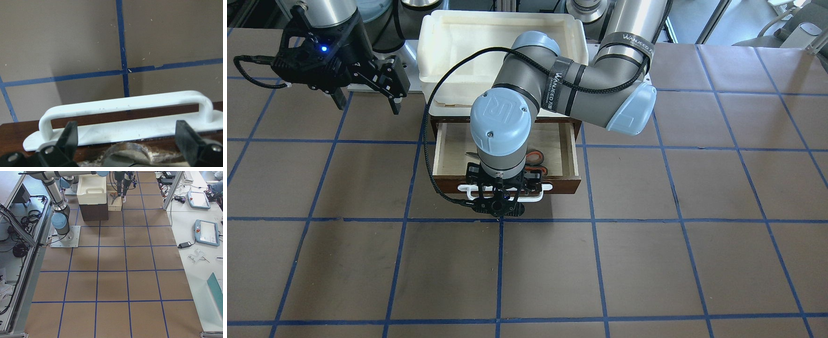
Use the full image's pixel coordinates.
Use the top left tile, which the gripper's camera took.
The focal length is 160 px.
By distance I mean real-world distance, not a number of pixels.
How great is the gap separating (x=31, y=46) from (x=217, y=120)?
0.983 feet

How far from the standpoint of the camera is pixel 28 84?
0.314 m

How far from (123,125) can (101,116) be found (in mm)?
39

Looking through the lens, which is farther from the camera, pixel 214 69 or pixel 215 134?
pixel 214 69

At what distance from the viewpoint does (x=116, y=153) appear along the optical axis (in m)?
0.160

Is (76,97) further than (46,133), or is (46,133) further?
(76,97)

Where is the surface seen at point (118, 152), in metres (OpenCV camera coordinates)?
(0.004, 0.068, 0.160)

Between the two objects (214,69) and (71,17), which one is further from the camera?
(214,69)

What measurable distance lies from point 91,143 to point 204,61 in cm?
24.9

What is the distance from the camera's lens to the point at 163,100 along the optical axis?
16.2 centimetres

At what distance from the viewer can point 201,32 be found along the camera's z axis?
0.906 feet

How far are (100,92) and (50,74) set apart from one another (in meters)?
0.101

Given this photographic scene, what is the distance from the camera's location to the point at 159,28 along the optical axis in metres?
0.274

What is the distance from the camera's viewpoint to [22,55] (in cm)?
29.2

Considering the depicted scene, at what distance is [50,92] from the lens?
32.0cm

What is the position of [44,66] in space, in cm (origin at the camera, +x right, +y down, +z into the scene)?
(-12.9, -3.1, 30.0)

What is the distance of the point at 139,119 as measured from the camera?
0.190 m
